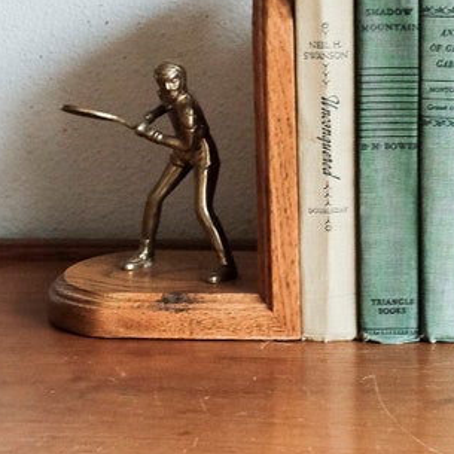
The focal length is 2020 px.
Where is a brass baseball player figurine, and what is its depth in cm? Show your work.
Location: (177, 164)
Opposite edges: (158, 66), (215, 282)
Size in pixels = √((215 - 158)² + (282 - 66)²) = 223 px
True size ≈ 11.7 cm
Depth = focal length · true size / size in pixels = 2020 · 11.7 / 223 = 106.0 cm
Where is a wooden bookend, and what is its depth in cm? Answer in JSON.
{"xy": [277, 219], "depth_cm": 100.3}
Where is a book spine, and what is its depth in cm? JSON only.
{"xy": [326, 130], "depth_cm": 99.8}
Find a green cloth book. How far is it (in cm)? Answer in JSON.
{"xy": [453, 140], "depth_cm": 99.1}
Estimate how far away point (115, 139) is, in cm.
118.0
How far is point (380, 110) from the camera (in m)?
0.997
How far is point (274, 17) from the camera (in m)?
0.995
